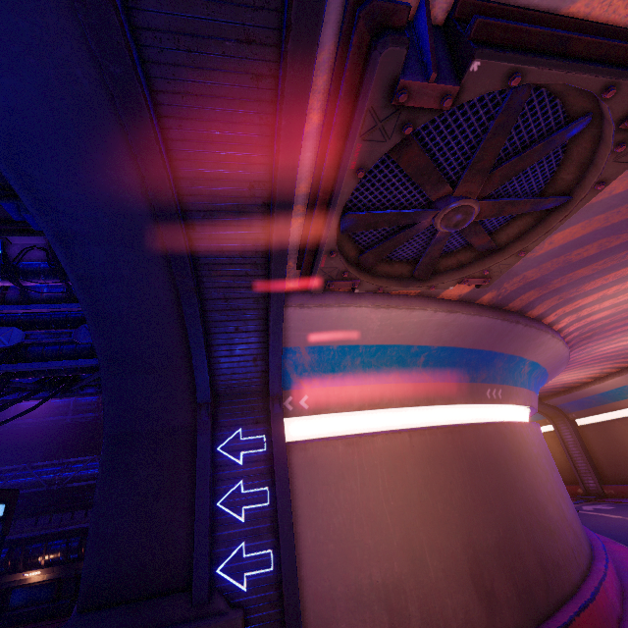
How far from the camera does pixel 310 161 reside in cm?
612

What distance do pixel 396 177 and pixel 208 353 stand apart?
6722 mm

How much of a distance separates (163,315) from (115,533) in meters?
5.62

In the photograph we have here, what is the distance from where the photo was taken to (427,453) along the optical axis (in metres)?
11.5

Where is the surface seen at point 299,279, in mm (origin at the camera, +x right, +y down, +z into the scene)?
(-371, -907, 8180)

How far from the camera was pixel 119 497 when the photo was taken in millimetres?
8297

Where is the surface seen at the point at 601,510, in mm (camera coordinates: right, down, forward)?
(27917, 19071, 30438)

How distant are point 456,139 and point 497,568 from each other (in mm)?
13119

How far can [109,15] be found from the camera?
3238mm

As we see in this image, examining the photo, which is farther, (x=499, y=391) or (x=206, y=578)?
(x=499, y=391)

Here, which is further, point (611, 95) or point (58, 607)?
point (58, 607)

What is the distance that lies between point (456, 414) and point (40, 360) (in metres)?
15.9

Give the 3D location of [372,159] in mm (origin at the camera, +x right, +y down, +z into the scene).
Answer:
(910, -2409, 4895)

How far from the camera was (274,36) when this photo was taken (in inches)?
150

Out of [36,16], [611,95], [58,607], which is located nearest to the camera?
[36,16]

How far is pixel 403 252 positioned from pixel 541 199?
3.03 m

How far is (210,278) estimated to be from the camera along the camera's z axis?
7.60 meters

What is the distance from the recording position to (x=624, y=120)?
191 inches

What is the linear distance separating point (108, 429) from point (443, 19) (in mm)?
11536

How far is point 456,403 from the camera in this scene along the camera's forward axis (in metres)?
12.9

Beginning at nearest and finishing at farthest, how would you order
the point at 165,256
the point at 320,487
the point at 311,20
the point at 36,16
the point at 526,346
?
the point at 311,20 < the point at 36,16 < the point at 165,256 < the point at 320,487 < the point at 526,346

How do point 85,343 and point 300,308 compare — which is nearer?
point 300,308

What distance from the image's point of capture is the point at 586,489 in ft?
123
